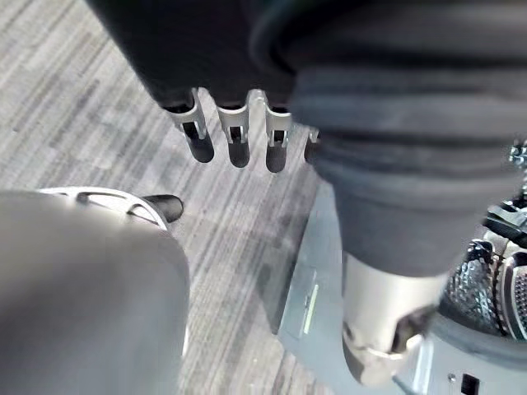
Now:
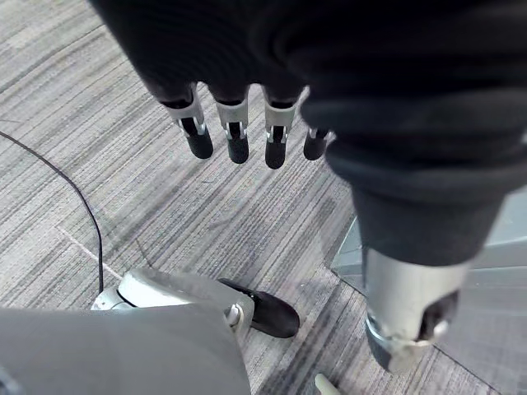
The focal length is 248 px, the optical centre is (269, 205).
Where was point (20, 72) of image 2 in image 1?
out of view
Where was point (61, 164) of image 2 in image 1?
out of view
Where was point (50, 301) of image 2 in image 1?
out of view
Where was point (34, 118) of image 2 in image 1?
out of view
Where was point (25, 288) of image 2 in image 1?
out of view
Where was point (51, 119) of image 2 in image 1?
out of view
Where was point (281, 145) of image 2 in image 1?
on the gripper
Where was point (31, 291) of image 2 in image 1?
out of view
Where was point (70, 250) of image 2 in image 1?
out of view
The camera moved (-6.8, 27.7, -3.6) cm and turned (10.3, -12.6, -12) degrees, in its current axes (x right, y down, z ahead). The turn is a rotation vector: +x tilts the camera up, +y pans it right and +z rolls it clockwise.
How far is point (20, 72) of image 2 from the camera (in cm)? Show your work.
Same point in image 1: out of view, so can't triangulate
Estimated depth ≈ 57.0 cm
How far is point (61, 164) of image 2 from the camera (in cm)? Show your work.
Same point in image 1: out of view, so can't triangulate
Estimated depth ≈ 52.9 cm
